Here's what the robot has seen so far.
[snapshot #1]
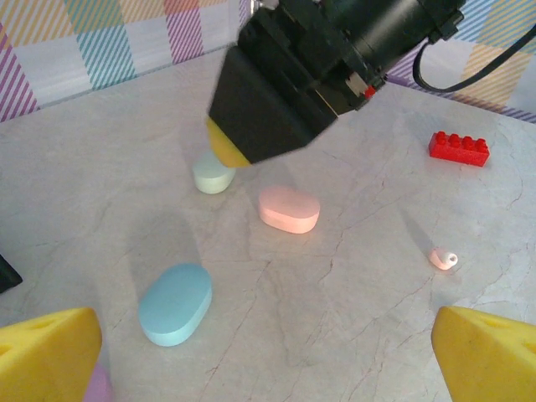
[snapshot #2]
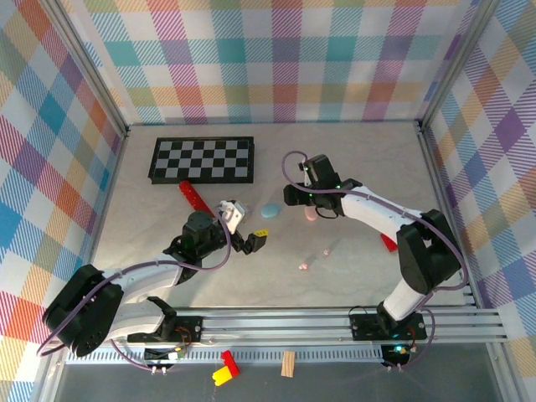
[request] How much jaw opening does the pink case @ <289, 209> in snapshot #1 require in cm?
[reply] 5.8 centimeters
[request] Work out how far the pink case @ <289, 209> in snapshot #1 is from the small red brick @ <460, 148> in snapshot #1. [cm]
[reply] 25.4 centimeters
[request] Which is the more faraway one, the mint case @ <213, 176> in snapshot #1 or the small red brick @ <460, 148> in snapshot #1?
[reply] the small red brick
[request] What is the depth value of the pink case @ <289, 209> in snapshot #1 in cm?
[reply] 30.3 centimeters
